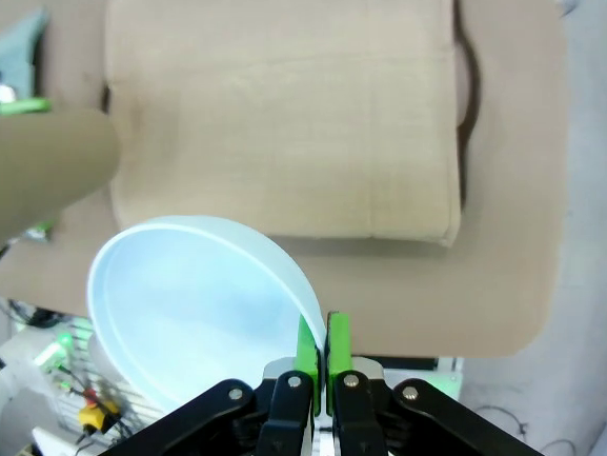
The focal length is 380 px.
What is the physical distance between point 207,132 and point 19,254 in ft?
1.467

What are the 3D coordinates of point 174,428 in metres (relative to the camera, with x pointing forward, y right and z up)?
(0.087, -0.034, -0.052)

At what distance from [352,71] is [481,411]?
5.153ft

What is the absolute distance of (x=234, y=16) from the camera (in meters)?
0.369

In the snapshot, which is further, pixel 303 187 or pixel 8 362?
pixel 8 362

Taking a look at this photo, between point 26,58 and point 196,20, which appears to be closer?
point 196,20

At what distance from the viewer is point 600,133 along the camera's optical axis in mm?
1016

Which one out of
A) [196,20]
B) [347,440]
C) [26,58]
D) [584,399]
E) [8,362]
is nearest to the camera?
[347,440]

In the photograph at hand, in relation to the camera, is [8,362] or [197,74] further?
[8,362]

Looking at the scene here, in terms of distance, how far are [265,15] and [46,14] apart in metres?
0.373

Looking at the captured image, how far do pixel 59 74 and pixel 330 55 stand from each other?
0.392 metres

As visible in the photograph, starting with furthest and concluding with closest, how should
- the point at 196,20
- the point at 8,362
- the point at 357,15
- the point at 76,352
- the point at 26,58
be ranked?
the point at 76,352 → the point at 8,362 → the point at 26,58 → the point at 196,20 → the point at 357,15

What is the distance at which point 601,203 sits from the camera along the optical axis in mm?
1077

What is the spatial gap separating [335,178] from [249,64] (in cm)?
15.3

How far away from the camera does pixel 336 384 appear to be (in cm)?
10.3

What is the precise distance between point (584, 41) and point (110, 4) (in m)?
1.369

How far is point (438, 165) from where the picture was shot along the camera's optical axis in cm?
35.8

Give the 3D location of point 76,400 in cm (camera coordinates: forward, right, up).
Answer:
(80.8, -60.0, -44.9)

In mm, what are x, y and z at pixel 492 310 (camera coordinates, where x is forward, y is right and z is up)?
(394, 216, -94)

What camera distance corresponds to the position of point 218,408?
0.095 m

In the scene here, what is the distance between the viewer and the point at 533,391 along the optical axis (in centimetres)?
131.6

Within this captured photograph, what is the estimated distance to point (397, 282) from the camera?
0.411 m

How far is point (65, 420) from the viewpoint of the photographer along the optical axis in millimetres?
870
